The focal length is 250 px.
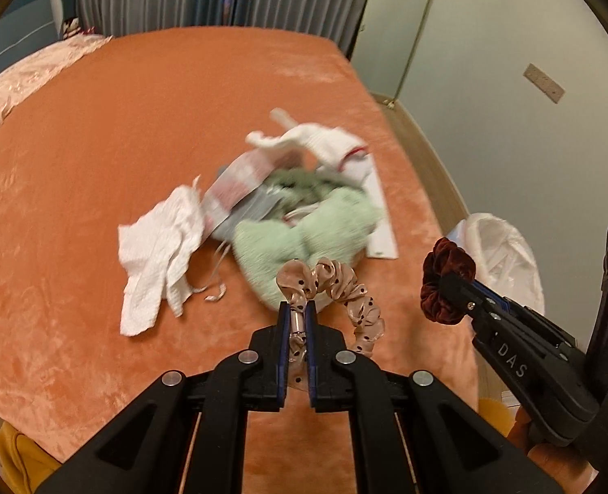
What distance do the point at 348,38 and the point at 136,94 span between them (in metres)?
1.74

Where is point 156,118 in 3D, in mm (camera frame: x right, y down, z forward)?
(-293, -256, 389)

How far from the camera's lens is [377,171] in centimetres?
41.9

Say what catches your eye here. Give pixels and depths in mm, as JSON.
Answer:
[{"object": "bed", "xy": [93, 163], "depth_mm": 301}]

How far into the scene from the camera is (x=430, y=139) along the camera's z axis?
1459 mm

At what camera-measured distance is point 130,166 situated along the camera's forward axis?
0.31 m

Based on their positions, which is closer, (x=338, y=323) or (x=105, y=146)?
(x=338, y=323)

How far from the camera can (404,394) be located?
0.221ft

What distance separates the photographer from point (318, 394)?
0.224 feet

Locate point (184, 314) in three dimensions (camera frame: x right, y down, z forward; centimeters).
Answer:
(-12.2, 7.0, 23.0)

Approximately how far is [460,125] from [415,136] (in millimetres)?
447

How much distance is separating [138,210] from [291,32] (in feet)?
4.51

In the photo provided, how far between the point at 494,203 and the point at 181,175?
1.32 m

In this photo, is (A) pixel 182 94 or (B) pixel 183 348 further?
(A) pixel 182 94

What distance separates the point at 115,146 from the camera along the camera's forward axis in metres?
0.33

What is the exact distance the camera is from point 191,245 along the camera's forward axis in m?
0.23

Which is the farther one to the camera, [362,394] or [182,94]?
[182,94]

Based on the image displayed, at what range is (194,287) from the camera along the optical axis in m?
0.25
